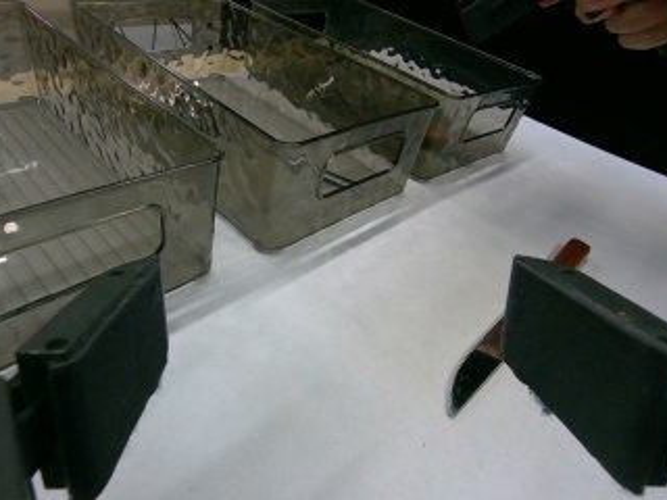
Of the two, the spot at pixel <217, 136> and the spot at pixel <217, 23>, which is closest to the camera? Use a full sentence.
Between the spot at pixel <217, 23> and the spot at pixel <217, 136>, the nearer to the camera turns out to be the spot at pixel <217, 136>.

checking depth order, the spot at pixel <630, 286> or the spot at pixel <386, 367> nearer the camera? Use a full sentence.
Depth-wise, of the spot at pixel <630, 286> and the spot at pixel <386, 367>, the nearer is the spot at pixel <386, 367>.

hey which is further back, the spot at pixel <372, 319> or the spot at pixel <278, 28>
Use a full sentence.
When the spot at pixel <372, 319> and the spot at pixel <278, 28> are compared by camera distance, the farther is the spot at pixel <278, 28>.

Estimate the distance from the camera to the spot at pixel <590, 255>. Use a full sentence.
The distance between the lens and the spot at pixel <590, 255> is 363 millimetres.

